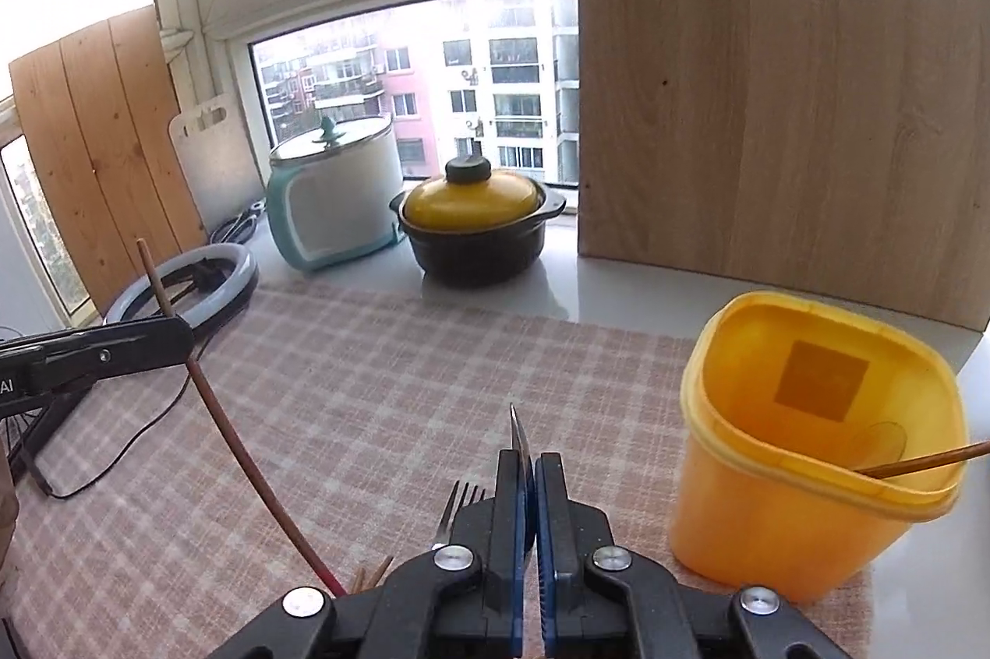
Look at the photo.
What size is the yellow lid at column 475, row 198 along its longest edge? Approximately 5.8 inches.
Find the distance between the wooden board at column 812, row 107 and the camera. Approximately 14.7 inches.
